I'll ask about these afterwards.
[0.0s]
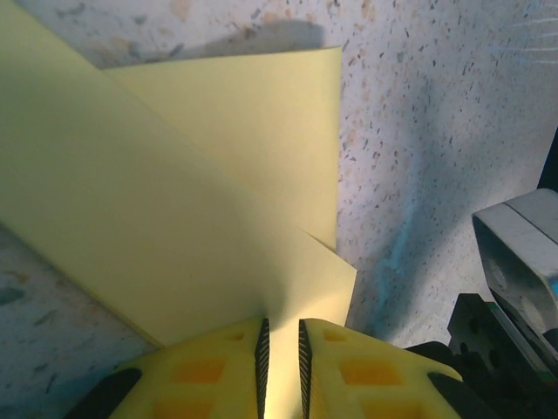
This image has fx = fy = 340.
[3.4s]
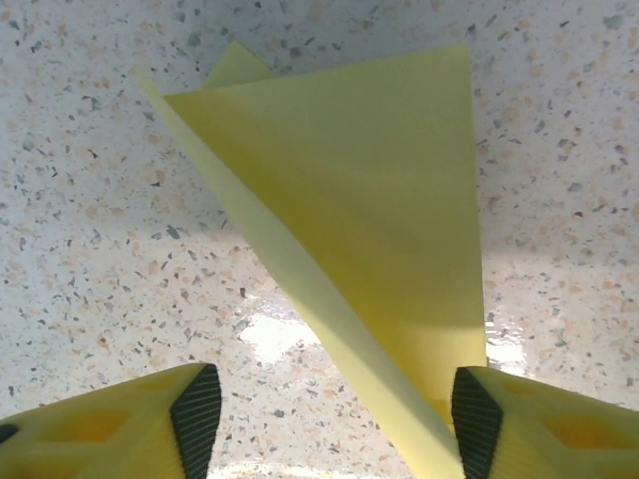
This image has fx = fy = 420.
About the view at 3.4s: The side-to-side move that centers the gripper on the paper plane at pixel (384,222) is 14 mm right.
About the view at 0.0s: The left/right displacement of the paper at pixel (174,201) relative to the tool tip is 21 mm left.
